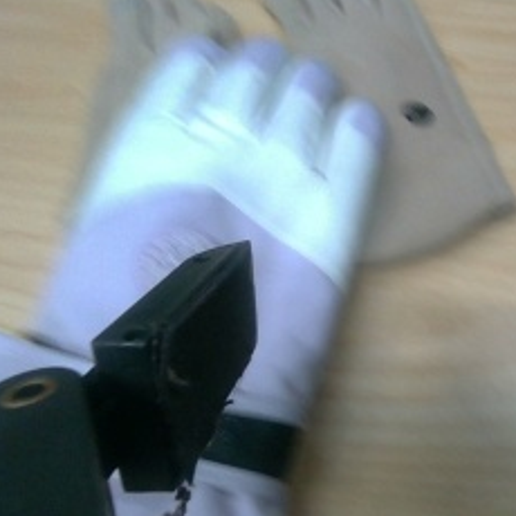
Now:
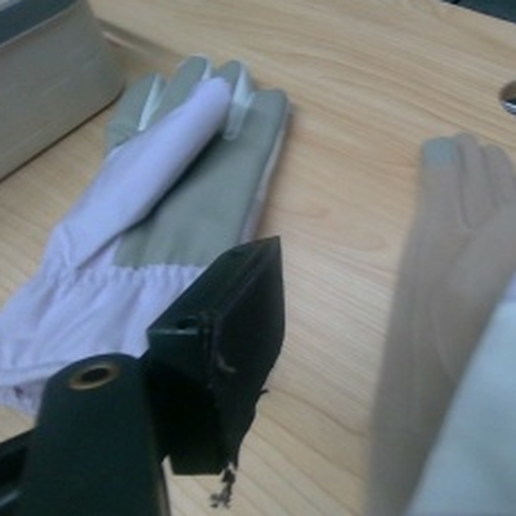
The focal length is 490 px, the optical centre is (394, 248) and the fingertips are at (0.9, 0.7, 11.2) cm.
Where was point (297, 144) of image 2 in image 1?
out of view
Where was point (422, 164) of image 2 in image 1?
[110, 20]
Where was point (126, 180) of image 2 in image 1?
out of view
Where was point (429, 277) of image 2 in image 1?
[120, 100]
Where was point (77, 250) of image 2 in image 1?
out of view
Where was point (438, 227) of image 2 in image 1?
[123, 58]
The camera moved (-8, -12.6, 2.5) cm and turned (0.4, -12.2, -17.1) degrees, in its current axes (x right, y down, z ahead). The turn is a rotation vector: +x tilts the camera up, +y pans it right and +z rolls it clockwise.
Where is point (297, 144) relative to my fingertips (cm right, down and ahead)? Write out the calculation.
Same point in image 1: out of view, so can't triangulate
Estimated depth ~ 32.8 cm
Right of the camera = (x - centre x) * depth / focal length = (297 - 394) * 32.8 / 490 = -6.5 cm
Down from the camera = (y - centre y) * depth / focal length = (144 - 248) * 32.8 / 490 = -7.0 cm
Offset = (right, down, depth) - fingertips = (-6.5, -7.0, 32.8) - (0.9, 0.7, 11.2) = (-7.4, -7.7, 21.6) cm
Between the fingers? no
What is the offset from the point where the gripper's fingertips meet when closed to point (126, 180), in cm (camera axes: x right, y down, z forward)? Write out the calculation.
Same point in image 1: out of view, so can't triangulate
Estimated depth ~ 25.3 cm
Right of the camera = (x - centre x) * depth / focal length = (126 - 394) * 25.3 / 490 = -13.8 cm
Down from the camera = (y - centre y) * depth / focal length = (180 - 248) * 25.3 / 490 = -3.5 cm
Offset = (right, down, depth) - fingertips = (-13.8, -3.5, 25.3) - (0.9, 0.7, 11.2) = (-14.7, -4.2, 14.1) cm
Between the fingers? no
